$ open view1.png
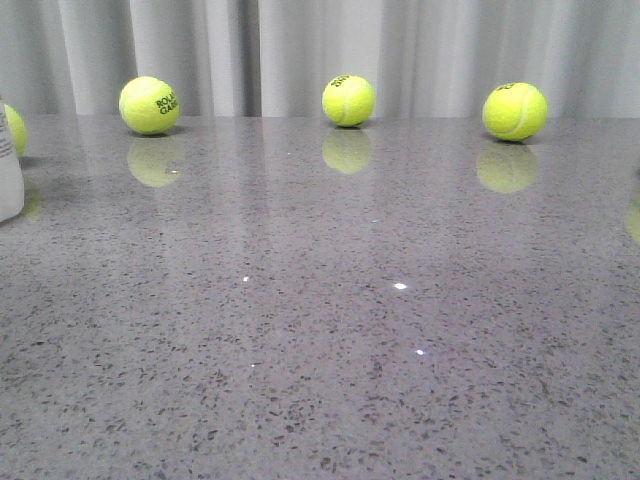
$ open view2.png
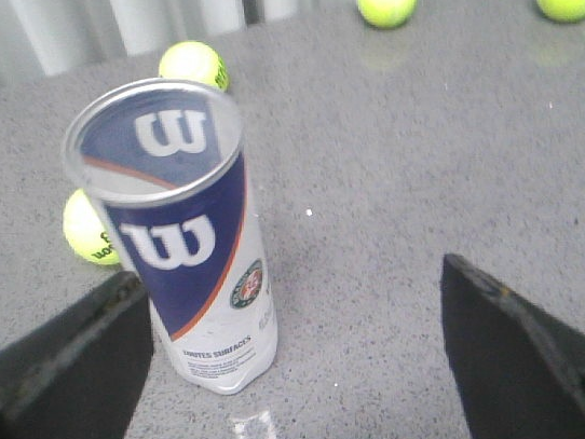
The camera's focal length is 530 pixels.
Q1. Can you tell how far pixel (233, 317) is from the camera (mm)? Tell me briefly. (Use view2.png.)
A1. Looks like 280mm.

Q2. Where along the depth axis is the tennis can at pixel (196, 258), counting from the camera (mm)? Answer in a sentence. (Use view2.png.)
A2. That's 229mm.

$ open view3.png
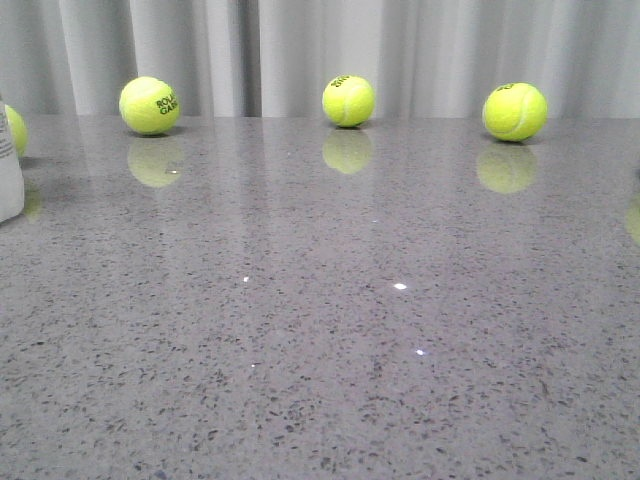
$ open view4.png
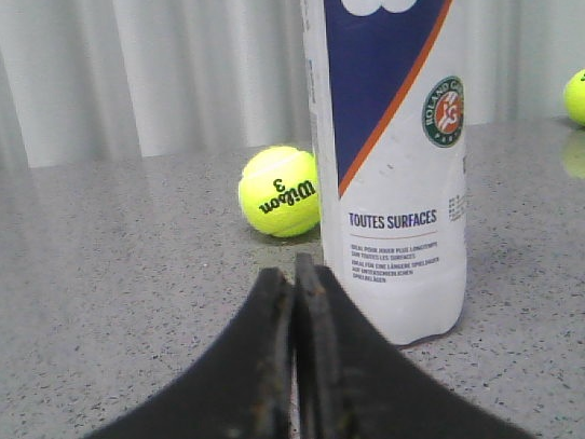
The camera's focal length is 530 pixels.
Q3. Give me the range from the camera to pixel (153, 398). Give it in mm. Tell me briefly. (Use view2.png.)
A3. Somewhere near 359mm.

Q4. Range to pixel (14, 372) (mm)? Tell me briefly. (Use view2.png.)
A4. 75mm, roughly.

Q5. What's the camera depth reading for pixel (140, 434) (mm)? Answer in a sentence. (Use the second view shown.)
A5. Pixel (140, 434) sits about 345mm away.

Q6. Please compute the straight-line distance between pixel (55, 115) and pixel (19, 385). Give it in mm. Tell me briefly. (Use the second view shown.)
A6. ~530mm

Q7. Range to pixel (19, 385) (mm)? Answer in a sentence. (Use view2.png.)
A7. It's 71mm away.

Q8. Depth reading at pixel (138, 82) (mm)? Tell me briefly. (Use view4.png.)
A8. Roughly 618mm.

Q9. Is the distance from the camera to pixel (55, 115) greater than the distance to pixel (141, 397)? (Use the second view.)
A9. yes

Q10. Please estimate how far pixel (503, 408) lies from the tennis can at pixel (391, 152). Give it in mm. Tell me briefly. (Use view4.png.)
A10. Approximately 114mm.

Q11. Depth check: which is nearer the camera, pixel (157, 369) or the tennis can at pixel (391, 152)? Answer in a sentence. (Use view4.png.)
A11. The tennis can at pixel (391, 152) sits closer.

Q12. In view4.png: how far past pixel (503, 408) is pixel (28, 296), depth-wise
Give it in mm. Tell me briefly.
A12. 126mm.

